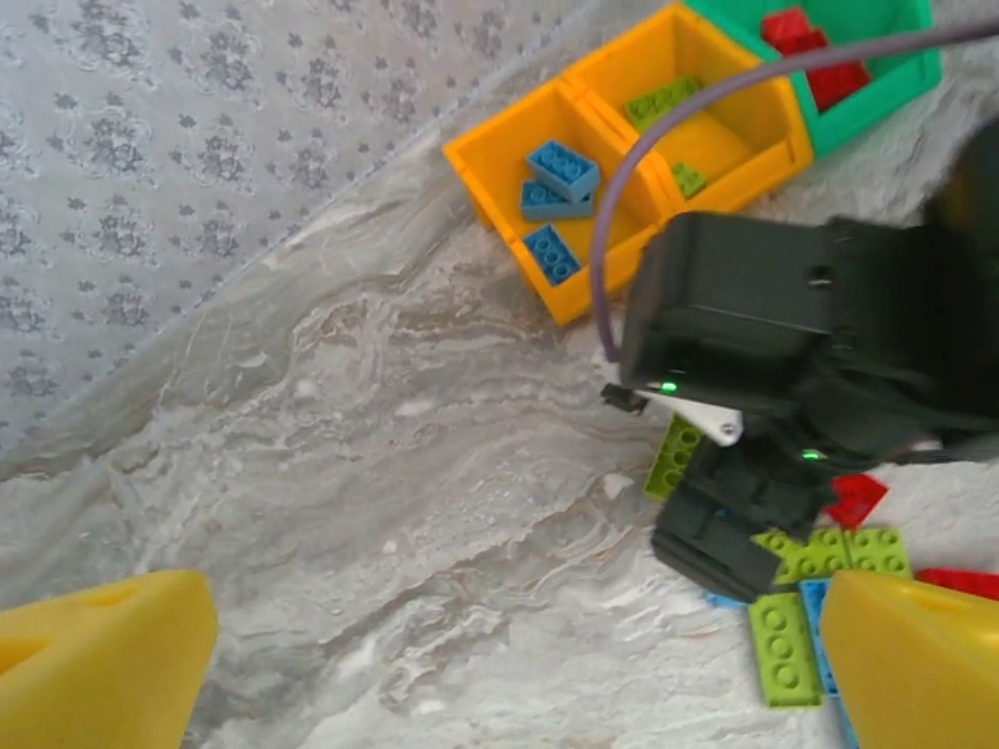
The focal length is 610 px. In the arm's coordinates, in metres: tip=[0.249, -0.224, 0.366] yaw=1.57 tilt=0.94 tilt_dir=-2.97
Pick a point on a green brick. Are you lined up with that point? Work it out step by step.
Green brick: pixel (785, 656)
Going straight down, the gripper lands at: (645, 669)
Gap right in the picture ≈ 0.085 m
Gap up in the picture ≈ 0.006 m
Picture right, in the arm's axes = (cos(yaw), sin(yaw)) = (cos(1.57), sin(1.57)) = (0.001, 1.000)
Picture up, in the arm's axes = (-sin(yaw), cos(yaw)) = (-1.000, 0.001)
Move = gap right · picture right + gap up · picture up = 0.085 · (0.001, 1.000) + 0.006 · (-1.000, 0.001) = (-0.006, 0.085) m
Target = tip + move = (0.249, -0.224) + (-0.006, 0.085) = (0.243, -0.139) m
Length of the move = √((-0.006)² + 0.085²) = 0.085 m
Lined up (within 0.02 m)? 0.085 ≥ 0.02, so no
